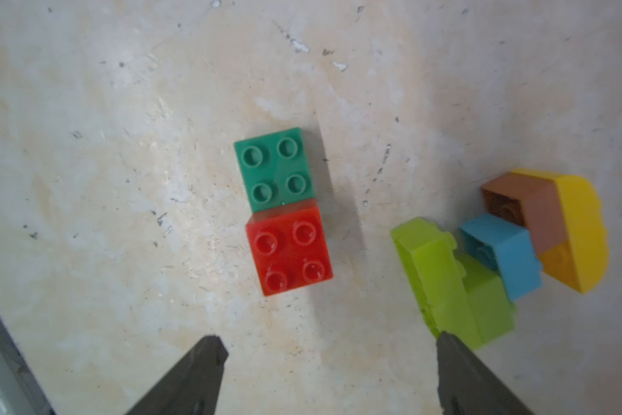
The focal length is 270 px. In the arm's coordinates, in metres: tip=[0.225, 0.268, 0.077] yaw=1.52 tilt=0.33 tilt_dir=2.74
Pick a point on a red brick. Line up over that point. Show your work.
Red brick: at (289, 249)
Going straight down, the gripper lands at: (320, 262)
Offset right in the image ≈ -0.015 m
Offset up in the image ≈ 0.021 m
Image right, in the arm's axes = (cos(yaw), sin(yaw)) = (cos(1.52), sin(1.52)) = (0.051, 0.999)
Image up, in the arm's axes = (-sin(yaw), cos(yaw)) = (-0.999, 0.051)
Move = offset right × image right + offset up × image up = -0.015 × (0.051, 0.999) + 0.021 × (-0.999, 0.051) = (-0.022, -0.014) m
New position = tip + move = (0.225, 0.268) + (-0.022, -0.014) = (0.203, 0.254) m
Distance to move = √((-0.022)² + (-0.014)²) = 0.026 m
Already lined up (within 0.02 m)? 0.026 ≥ 0.02, so no
